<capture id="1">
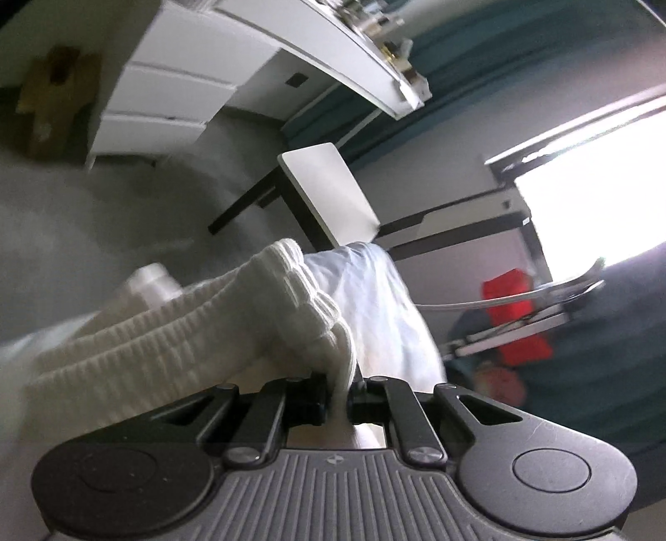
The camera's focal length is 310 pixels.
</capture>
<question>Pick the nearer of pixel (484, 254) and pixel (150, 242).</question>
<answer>Pixel (150, 242).</answer>
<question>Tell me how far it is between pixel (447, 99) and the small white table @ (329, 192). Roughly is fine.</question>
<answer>1.0 m.</answer>
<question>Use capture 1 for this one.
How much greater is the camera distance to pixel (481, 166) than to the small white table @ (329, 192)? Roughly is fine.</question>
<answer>0.4 m.</answer>
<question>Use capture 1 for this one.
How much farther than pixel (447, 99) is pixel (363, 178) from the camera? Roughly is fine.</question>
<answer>0.4 m.</answer>
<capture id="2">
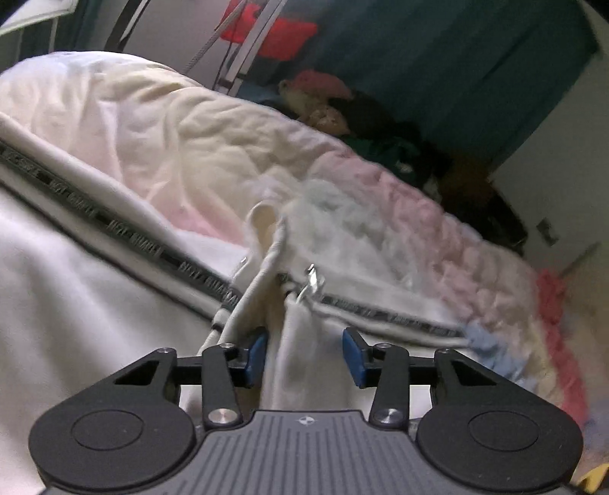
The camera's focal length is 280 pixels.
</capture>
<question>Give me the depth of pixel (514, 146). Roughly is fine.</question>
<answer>1.4 m.</answer>
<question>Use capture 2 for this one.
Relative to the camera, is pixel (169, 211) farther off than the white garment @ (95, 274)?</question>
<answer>Yes.</answer>
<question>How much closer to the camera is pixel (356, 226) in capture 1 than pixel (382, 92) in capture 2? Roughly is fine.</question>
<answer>0.2 m.</answer>
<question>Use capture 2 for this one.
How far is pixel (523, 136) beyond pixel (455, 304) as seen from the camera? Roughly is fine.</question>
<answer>0.9 m.</answer>
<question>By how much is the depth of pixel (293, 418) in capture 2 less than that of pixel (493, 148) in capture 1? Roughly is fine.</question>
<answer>1.3 m.</answer>
